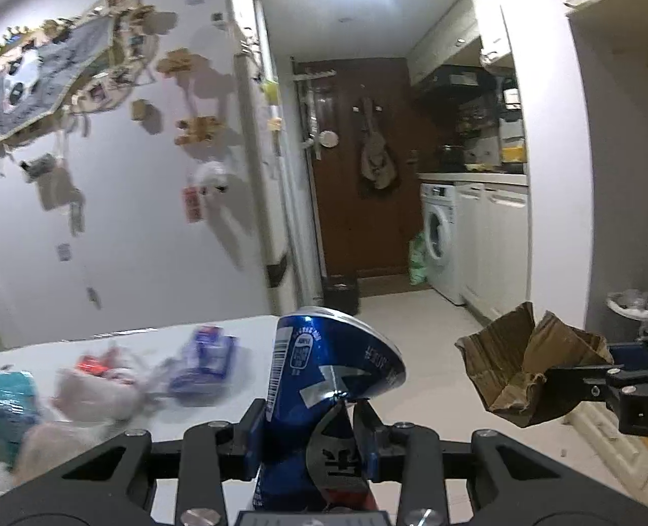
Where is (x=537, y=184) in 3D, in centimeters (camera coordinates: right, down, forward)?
(88.2, -35.7, 138.2)

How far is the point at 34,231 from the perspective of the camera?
1.05m

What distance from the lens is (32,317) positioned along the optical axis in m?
1.11

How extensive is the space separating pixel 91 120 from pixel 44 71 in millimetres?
312

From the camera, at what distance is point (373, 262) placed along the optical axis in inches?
130.80

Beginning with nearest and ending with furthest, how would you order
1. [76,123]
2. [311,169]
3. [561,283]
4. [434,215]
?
[76,123] < [561,283] < [434,215] < [311,169]

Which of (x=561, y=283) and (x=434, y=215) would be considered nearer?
(x=561, y=283)

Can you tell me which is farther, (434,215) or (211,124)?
(434,215)

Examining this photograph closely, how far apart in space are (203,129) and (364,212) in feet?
7.61

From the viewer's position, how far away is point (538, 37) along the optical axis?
1.09 metres

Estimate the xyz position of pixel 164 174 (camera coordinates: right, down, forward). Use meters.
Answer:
(-0.469, -0.278, 1.043)

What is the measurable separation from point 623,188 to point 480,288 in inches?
49.41

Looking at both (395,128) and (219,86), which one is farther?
(395,128)

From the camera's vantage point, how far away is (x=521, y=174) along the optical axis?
1525mm

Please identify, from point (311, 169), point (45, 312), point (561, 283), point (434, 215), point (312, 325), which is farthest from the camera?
point (311, 169)

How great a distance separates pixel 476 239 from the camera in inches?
84.27

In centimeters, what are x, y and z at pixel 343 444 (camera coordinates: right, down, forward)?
(0.6, 5.4, 10.4)

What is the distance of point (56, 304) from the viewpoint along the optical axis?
1.11m

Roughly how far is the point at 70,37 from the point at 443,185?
232.2cm

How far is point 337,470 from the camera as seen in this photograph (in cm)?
10.3

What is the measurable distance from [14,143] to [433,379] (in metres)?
2.05

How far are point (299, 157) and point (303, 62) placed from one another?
35.50 inches

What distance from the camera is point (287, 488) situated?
0.10 m
